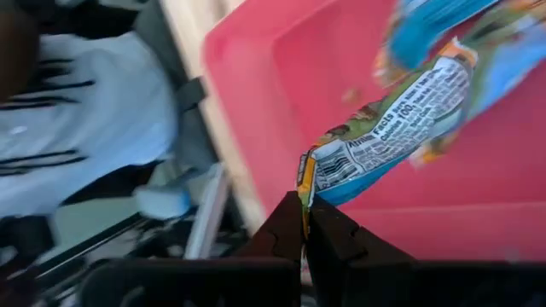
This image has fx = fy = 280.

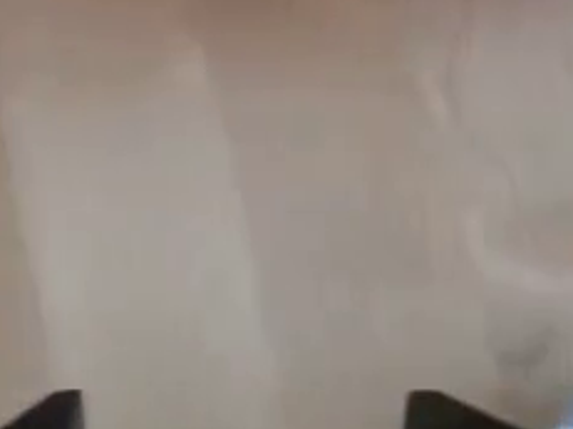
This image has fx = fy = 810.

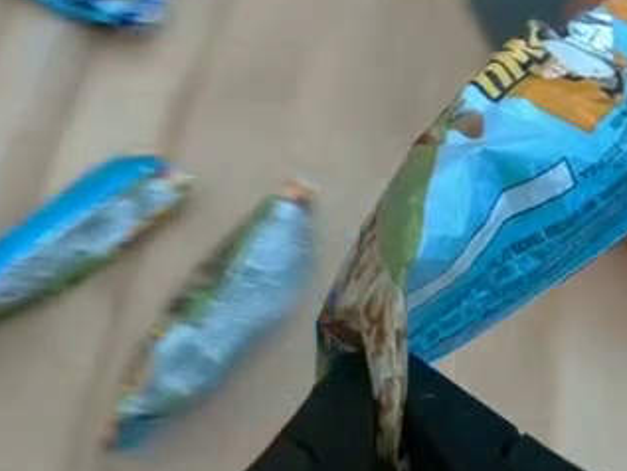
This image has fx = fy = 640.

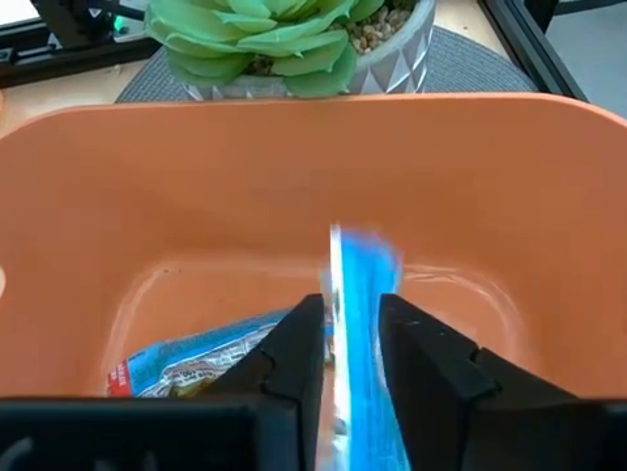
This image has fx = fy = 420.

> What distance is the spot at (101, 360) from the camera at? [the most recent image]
roughly 0.234 metres
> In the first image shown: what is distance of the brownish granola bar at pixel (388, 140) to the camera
roughly 0.103 metres
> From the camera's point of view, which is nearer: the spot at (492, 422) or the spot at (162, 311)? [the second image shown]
the spot at (492, 422)
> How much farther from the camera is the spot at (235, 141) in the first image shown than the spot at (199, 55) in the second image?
0.028 metres
